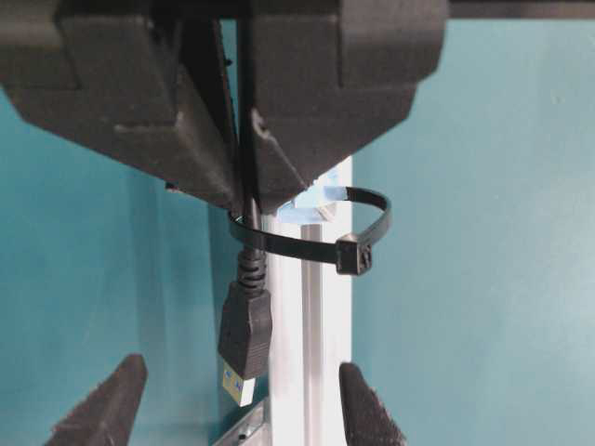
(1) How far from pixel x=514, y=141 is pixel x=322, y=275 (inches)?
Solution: roughly 3.4 inches
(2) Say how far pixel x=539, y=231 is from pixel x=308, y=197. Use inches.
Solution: roughly 3.9 inches
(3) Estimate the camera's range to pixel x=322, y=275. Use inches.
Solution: roughly 8.1 inches
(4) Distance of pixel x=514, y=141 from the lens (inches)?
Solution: roughly 8.7 inches
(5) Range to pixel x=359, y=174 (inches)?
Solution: roughly 8.8 inches
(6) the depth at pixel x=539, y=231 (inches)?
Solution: roughly 9.1 inches
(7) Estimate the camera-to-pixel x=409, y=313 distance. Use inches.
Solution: roughly 9.4 inches
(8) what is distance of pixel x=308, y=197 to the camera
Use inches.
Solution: roughly 7.4 inches
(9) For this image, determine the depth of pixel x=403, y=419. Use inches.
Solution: roughly 9.8 inches
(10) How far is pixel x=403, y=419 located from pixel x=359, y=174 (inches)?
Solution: roughly 4.2 inches
